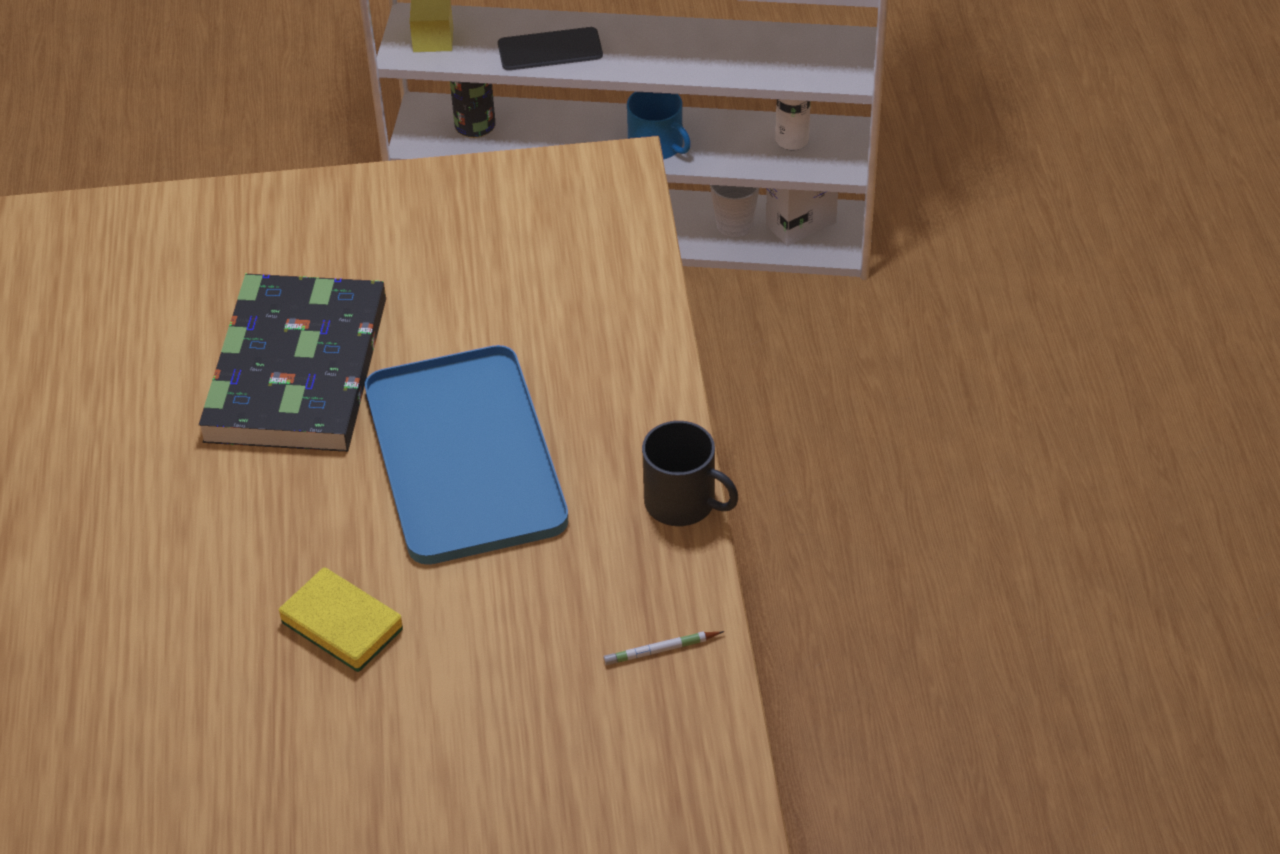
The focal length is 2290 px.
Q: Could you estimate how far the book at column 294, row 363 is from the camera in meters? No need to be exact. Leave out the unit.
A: 2.7
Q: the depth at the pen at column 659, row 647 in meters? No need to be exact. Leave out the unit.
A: 2.4
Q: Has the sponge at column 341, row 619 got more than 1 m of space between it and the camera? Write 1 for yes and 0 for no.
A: 1
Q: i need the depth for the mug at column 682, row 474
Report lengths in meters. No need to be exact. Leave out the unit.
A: 2.5
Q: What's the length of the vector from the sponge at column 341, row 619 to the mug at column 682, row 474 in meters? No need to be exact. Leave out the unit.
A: 0.4
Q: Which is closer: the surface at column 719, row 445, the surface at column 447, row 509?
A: surface at column 447, row 509
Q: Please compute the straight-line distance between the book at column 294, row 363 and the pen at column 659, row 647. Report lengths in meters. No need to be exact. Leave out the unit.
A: 0.6
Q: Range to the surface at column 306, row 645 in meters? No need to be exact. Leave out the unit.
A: 2.4
